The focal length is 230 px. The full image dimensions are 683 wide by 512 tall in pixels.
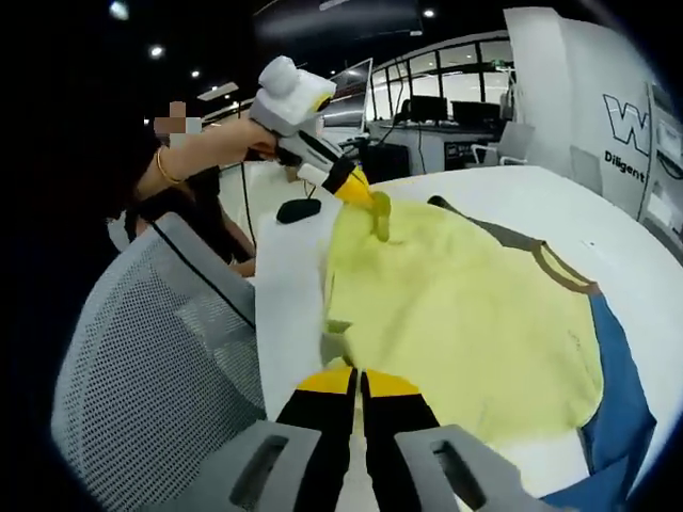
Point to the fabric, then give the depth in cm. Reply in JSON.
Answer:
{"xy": [470, 309], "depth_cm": 19.4}

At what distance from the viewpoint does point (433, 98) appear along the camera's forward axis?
2100 millimetres

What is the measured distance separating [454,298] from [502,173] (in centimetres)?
66.6

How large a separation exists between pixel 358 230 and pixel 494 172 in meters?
0.642

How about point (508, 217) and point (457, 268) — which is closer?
point (457, 268)

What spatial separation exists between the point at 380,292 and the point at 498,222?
0.286 metres

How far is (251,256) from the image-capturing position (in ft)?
2.749

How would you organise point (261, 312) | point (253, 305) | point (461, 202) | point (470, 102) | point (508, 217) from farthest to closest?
point (470, 102), point (461, 202), point (508, 217), point (253, 305), point (261, 312)

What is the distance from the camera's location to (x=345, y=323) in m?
0.214

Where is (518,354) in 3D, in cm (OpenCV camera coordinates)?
(15.4, 8.3, 15.7)

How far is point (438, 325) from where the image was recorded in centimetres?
18.4

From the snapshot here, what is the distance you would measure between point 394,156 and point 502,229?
2.302 m

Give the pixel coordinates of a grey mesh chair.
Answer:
(149, 363)

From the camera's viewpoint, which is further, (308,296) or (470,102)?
(470,102)

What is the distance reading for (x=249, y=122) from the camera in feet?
0.610

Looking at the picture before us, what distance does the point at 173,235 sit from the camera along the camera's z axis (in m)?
0.209

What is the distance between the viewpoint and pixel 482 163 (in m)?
1.785

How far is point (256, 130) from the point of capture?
191 mm

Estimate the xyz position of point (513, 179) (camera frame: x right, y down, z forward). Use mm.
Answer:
(509, -275, 542)
